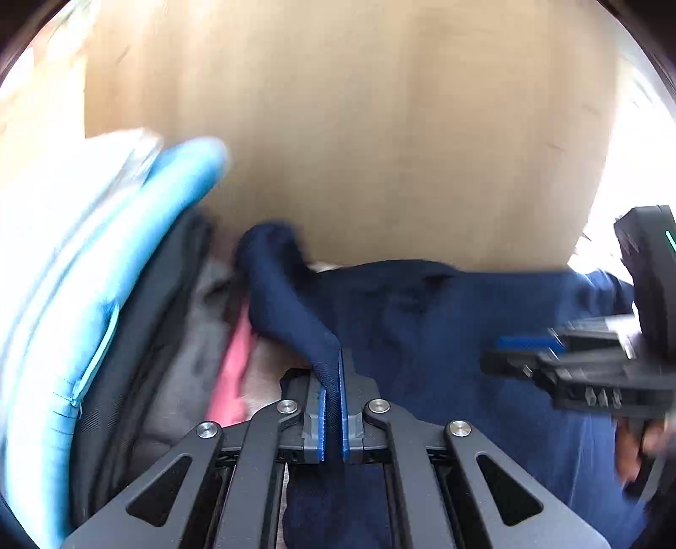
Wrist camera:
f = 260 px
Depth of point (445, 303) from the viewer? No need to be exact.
0.18 m
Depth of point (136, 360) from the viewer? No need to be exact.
0.09 m
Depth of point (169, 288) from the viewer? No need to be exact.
0.11 m
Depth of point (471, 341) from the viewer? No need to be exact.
0.17 m
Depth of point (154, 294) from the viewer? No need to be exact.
0.10 m
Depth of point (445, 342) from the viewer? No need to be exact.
0.16 m
